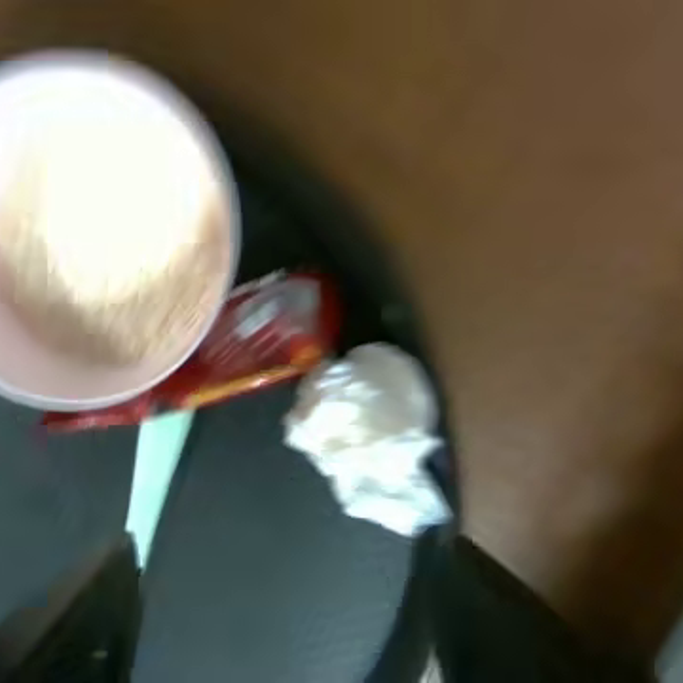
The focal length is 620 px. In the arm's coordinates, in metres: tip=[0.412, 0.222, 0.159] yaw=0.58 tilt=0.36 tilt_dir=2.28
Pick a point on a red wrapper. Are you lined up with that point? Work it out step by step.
Red wrapper: pixel (272, 338)
Spot straight below the gripper: (303, 405)
Error right in the image ≈ -0.012 m
Error up in the image ≈ 0.026 m
Image right, in the arm's axes = (cos(yaw), sin(yaw)) = (cos(0.58), sin(0.58)) = (0.836, 0.548)
Image up, in the arm's axes = (-sin(yaw), cos(yaw)) = (-0.548, 0.836)
Move = error right * image right + error up * image up = -0.012 * (0.836, 0.548) + 0.026 * (-0.548, 0.836) = (-0.024, 0.015) m
Goal = tip + move = (0.412, 0.222) + (-0.024, 0.015) = (0.388, 0.237) m
Length of the move = sqrt((-0.024)^2 + 0.015^2) = 0.028 m
Lined up (within 0.02 m)? 0.028 >= 0.02, so no
